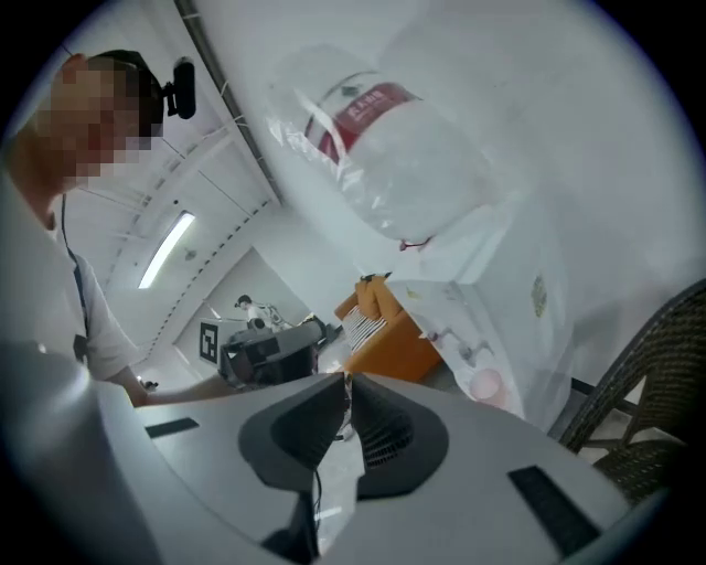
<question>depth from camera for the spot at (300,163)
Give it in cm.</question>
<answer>115.3 cm</answer>
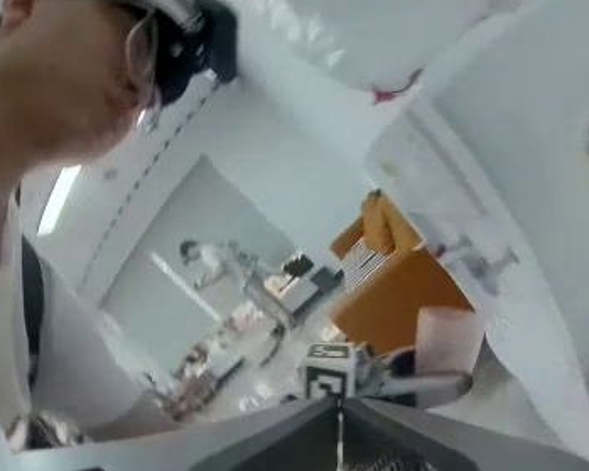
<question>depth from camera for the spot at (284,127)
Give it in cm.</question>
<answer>297.8 cm</answer>
